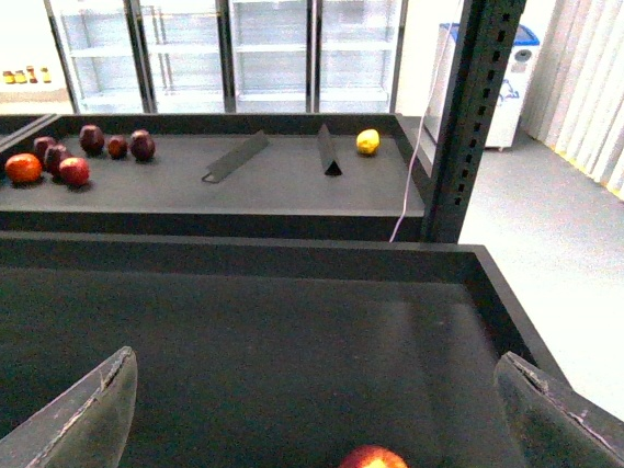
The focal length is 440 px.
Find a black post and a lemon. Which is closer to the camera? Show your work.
Black post: at (490, 22), depth ≈ 59.5 cm
Lemon: at (369, 139), depth ≈ 132.1 cm
Comparison: 59.5 < 132.1
Closer to the camera: black post
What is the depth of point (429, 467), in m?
0.490
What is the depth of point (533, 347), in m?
0.574
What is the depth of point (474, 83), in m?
0.642
